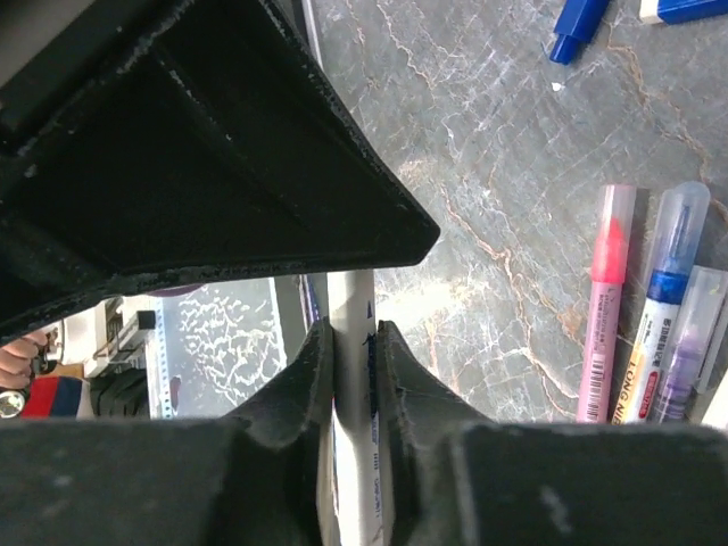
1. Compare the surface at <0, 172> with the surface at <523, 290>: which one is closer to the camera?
the surface at <0, 172>
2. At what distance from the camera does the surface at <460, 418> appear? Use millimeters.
77mm
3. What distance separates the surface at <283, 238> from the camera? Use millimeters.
109mm
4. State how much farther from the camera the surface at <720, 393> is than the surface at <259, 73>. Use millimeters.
65mm
